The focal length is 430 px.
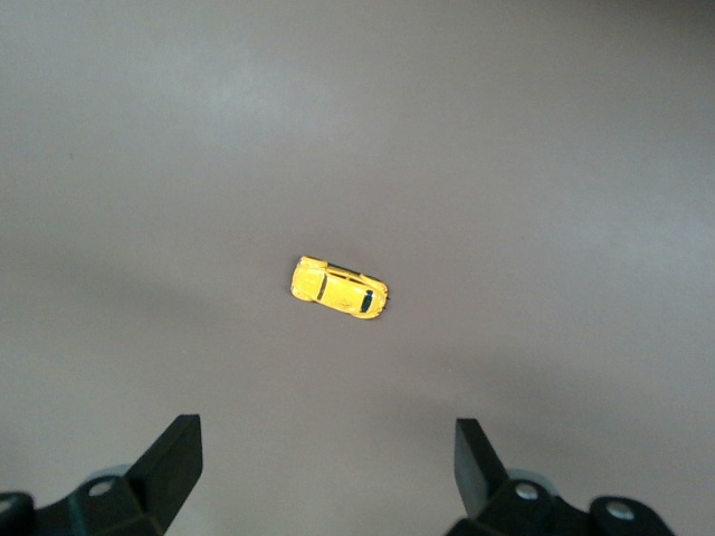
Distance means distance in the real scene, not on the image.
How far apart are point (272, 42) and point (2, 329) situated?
47.6 centimetres

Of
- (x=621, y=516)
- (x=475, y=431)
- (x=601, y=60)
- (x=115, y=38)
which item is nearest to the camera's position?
(x=621, y=516)

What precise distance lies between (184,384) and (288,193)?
26.4 cm

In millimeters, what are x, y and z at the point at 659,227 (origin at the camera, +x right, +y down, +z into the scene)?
(322, -46, 460)

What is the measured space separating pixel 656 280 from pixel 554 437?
209 mm

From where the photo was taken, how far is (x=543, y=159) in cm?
45.9

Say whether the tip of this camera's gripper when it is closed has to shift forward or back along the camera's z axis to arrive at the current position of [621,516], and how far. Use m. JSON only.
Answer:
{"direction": "back", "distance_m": 0.071}

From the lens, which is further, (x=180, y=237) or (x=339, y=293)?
(x=180, y=237)

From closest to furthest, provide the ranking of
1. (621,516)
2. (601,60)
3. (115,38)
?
(621,516) → (601,60) → (115,38)

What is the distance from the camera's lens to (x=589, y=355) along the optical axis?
483 mm

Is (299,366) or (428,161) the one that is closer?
(428,161)

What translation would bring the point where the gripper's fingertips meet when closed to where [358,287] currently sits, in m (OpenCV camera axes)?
(0.008, -0.041, 0.303)

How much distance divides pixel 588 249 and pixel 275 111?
374 millimetres

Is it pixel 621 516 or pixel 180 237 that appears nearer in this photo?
pixel 621 516

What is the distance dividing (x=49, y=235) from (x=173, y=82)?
9.26 inches

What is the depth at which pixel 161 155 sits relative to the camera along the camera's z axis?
488mm

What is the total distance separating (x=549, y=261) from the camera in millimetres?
473

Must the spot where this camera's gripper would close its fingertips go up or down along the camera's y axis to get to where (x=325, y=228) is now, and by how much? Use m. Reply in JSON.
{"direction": "up", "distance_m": 0.106}

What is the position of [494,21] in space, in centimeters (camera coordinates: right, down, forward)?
(13.9, -25.8, 44.5)

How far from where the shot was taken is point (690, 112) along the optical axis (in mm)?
443

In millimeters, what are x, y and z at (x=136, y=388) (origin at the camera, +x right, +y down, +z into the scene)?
(-275, 145, 527)

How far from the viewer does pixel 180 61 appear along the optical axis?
1.551ft

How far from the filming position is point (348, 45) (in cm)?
45.8

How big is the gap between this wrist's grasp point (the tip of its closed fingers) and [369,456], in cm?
39.1

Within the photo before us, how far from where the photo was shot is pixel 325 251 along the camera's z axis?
49.0cm

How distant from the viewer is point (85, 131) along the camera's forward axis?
490 mm

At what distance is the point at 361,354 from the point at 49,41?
0.50 m
